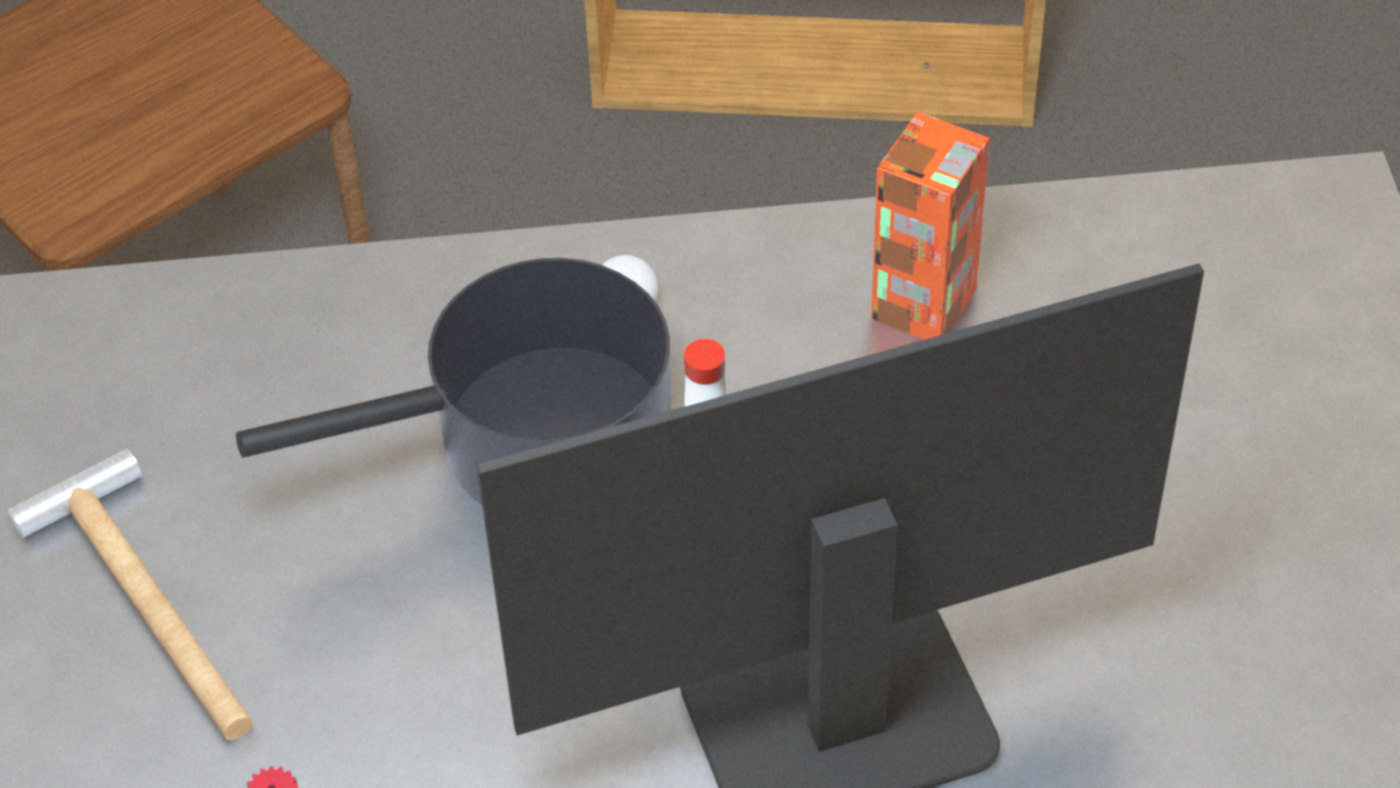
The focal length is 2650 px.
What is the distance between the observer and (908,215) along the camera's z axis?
7.296 ft

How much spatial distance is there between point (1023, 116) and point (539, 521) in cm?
216.6

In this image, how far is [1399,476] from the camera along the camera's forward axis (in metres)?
2.225

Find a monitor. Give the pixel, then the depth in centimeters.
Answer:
[837, 537], 185.1 centimeters

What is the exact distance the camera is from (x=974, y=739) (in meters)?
2.059

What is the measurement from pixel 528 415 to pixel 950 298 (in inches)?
14.90

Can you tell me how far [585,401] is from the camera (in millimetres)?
2291

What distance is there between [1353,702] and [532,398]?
0.731 metres

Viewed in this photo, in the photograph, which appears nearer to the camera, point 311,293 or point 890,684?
point 890,684

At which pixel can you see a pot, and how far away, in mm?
[519,367], 2317 mm

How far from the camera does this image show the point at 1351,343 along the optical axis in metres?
2.318

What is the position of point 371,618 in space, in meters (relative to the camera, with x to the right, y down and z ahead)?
(-0.267, 0.182, 2.157)

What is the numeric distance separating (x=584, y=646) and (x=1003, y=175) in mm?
1991

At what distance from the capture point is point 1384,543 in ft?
7.157

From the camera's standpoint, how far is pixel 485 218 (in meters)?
3.719

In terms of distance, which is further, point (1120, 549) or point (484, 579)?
point (484, 579)

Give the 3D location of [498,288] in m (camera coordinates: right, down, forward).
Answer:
(-0.171, -0.090, 2.254)

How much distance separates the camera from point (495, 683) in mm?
2114

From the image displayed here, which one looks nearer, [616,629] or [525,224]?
[616,629]
